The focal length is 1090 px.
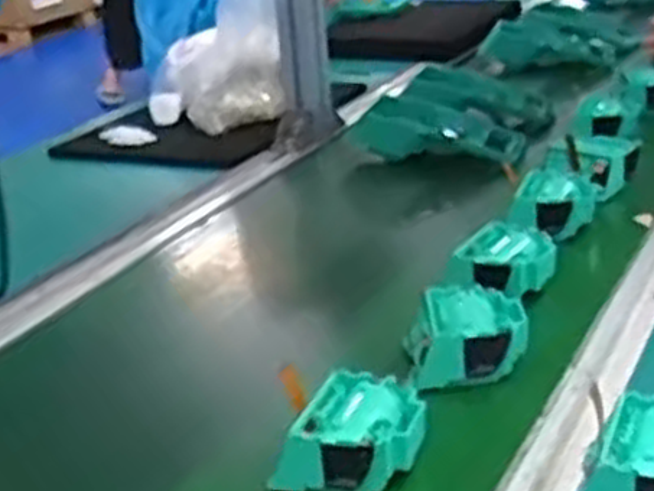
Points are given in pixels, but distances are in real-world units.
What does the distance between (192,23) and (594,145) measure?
869 mm

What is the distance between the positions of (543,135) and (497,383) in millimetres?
647

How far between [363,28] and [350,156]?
2.107 ft

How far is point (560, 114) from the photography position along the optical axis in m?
1.299

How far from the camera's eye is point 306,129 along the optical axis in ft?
4.072

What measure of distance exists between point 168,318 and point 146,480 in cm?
13.1

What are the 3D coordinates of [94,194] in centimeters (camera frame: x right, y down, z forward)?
(-25.4, -5.6, 120.6)

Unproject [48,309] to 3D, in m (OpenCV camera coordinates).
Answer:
(-0.219, 0.051, 0.872)

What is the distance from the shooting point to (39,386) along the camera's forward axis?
34.20 inches

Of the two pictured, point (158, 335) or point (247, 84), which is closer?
point (158, 335)

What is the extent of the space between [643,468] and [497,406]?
18.4 centimetres

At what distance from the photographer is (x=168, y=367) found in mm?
898

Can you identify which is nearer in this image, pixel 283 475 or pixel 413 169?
pixel 283 475

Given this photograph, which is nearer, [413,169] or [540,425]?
[540,425]

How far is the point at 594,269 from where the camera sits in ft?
3.079

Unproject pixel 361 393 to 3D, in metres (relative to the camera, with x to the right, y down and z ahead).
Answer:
(0.020, 0.086, 0.635)

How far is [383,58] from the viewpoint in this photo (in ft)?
5.750

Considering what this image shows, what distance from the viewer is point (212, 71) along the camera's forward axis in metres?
1.296

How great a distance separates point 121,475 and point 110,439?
0.099 ft

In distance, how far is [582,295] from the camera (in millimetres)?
875

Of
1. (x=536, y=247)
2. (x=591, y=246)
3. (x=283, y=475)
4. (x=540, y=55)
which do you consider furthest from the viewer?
(x=540, y=55)

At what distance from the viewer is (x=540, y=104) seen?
4.275 feet

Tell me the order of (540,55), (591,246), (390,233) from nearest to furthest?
(591,246) < (390,233) < (540,55)
